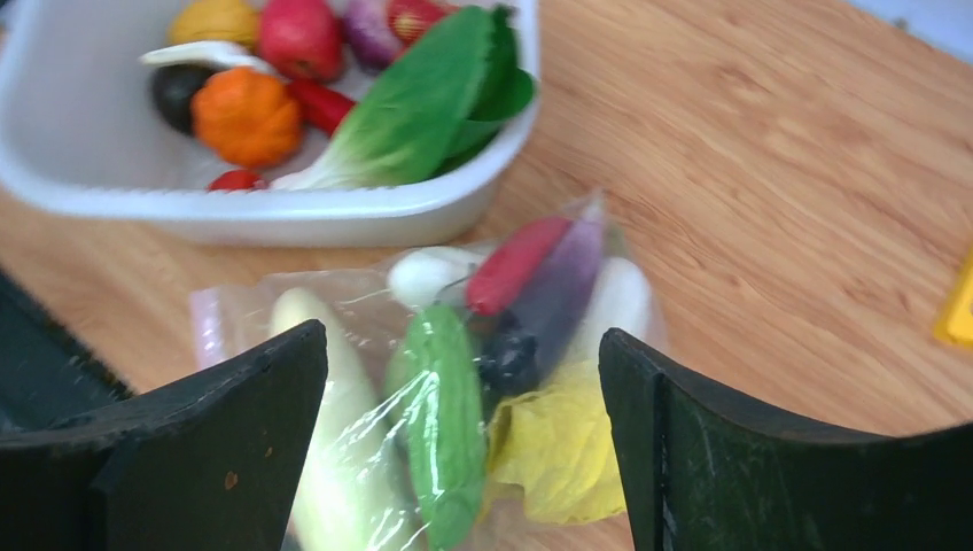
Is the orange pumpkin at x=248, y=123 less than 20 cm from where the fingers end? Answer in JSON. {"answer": false}
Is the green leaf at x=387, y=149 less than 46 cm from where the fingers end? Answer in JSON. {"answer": true}
